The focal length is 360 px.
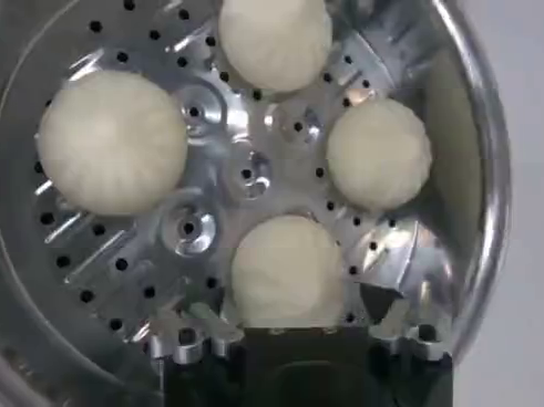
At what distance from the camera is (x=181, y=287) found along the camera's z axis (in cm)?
22.0

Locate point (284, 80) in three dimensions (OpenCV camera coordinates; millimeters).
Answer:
(8, -77, 225)

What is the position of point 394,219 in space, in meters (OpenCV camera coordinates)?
(0.092, 0.012, 0.268)

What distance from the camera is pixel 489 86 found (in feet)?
0.71

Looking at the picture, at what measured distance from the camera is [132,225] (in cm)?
21.3

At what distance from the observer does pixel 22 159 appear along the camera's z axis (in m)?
0.20

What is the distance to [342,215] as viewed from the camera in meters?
0.26

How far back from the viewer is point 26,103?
0.20 meters

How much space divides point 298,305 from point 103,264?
0.11 meters

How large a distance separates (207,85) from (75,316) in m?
0.16

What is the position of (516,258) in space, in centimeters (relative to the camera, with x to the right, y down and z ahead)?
(25.5, 5.7, 36.9)

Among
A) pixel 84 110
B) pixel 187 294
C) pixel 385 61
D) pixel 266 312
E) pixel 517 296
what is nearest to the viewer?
pixel 84 110

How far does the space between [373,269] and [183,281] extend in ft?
0.45

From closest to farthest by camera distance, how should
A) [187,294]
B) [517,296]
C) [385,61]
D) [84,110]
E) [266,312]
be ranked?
1. [84,110]
2. [266,312]
3. [187,294]
4. [385,61]
5. [517,296]

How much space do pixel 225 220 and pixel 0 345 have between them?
127 mm

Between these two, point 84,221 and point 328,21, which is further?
point 328,21

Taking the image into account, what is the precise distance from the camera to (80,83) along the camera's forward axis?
18.2cm

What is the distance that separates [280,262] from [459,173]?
13.5 centimetres

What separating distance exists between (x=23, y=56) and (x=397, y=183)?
8.92 inches

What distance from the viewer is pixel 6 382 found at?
12.8 cm

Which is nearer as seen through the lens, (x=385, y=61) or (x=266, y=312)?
(x=266, y=312)

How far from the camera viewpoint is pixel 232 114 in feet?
0.78

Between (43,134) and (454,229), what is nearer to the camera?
(43,134)
